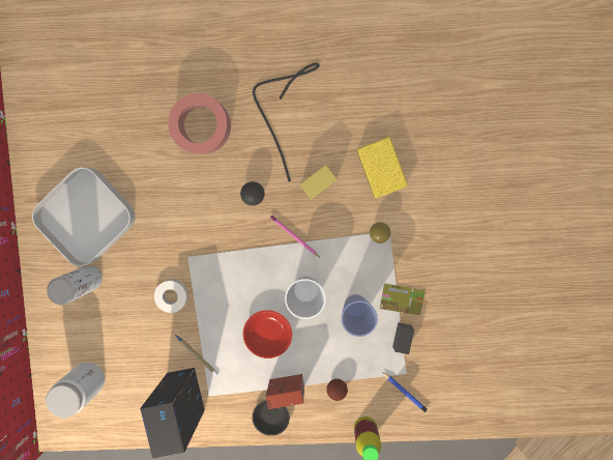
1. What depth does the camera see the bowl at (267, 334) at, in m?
1.106 m
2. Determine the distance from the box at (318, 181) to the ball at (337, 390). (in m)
0.424 m
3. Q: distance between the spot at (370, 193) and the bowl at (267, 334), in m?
0.363 m
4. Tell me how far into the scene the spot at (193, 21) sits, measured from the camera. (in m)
1.049 m
